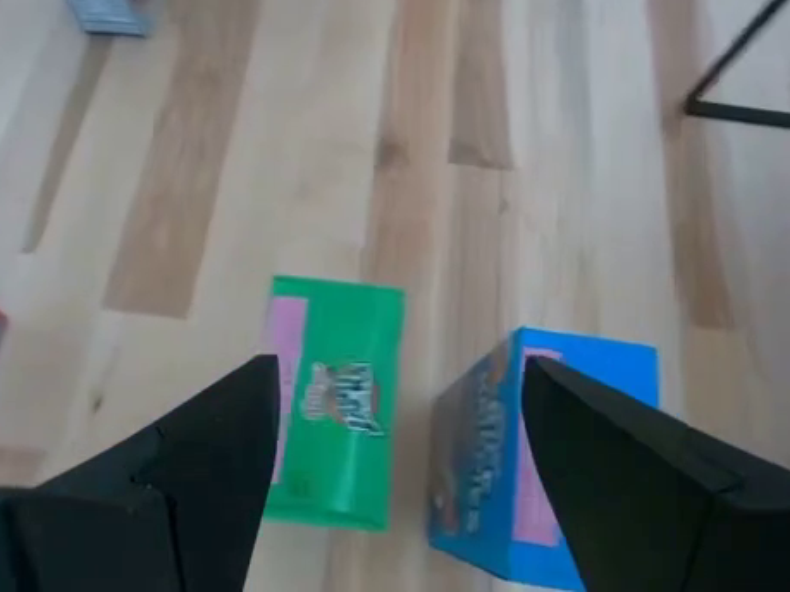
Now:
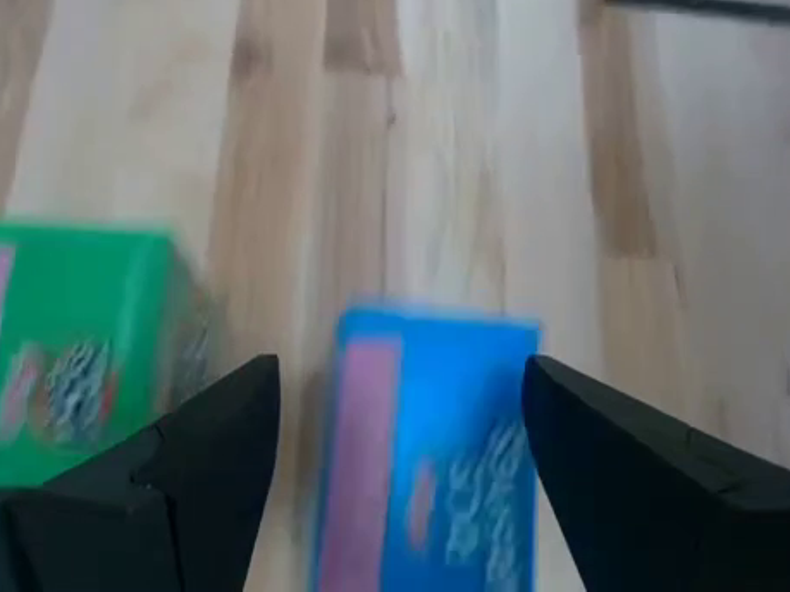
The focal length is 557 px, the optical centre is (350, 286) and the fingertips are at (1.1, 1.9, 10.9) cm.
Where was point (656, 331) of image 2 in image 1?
[735, 392]
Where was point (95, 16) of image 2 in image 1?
[269, 119]
